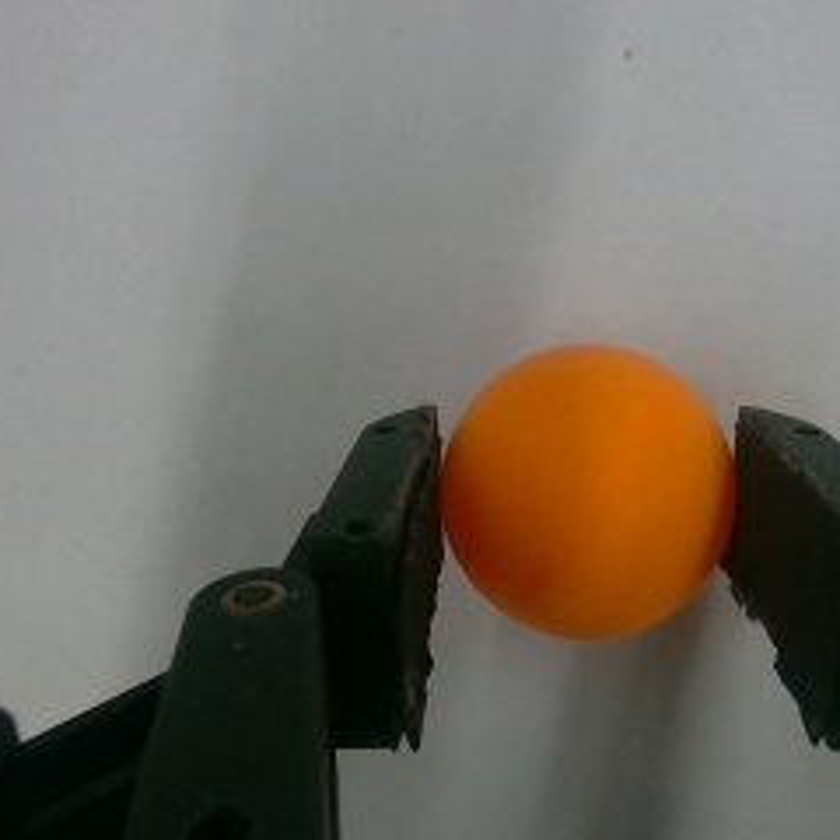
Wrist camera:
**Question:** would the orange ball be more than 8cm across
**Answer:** no

